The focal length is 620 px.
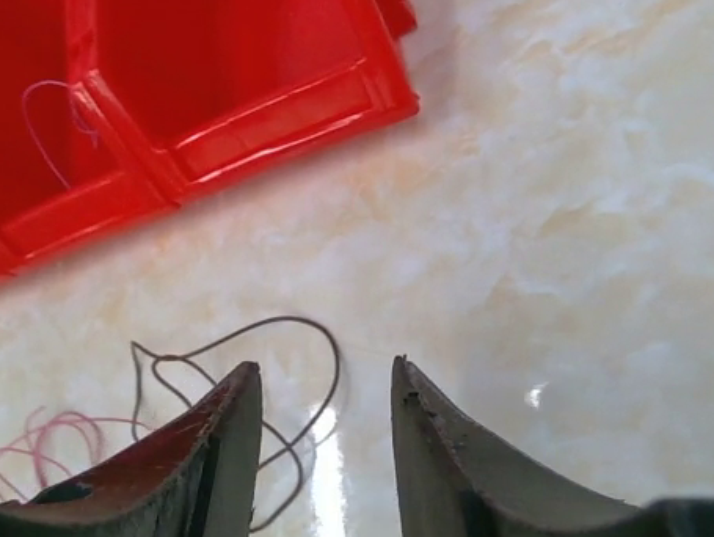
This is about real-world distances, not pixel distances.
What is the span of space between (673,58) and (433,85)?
0.090 m

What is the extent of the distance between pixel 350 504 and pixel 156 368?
0.409 feet

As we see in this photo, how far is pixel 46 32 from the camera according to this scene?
0.377 m

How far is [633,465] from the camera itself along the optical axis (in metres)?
0.198

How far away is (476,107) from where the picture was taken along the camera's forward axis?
251mm

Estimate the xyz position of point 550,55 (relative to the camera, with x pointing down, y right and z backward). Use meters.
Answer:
(-0.082, 0.074, -0.241)

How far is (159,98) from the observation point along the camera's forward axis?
26.7 cm

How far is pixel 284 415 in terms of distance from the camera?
26.4 cm

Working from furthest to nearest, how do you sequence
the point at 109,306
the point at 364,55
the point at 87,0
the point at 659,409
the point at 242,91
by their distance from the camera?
the point at 109,306 > the point at 242,91 > the point at 87,0 > the point at 364,55 > the point at 659,409

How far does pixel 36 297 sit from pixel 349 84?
243 mm

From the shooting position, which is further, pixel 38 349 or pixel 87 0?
pixel 38 349

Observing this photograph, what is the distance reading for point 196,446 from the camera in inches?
3.54

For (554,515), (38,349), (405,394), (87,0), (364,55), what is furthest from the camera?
(38,349)

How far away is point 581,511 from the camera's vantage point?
0.214 feet

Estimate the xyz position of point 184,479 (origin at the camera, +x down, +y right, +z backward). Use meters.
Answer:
(0.027, -0.022, -0.078)

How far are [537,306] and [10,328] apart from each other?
31.3cm

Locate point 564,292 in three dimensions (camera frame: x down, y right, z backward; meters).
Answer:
(0.009, 0.074, -0.220)

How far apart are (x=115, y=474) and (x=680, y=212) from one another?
0.195 meters

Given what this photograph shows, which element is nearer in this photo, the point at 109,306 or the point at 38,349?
the point at 109,306

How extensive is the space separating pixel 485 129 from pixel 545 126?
0.023 metres

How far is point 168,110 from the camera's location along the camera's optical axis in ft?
0.889

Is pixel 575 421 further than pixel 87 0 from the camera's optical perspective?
No

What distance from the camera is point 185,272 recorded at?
30.7 centimetres
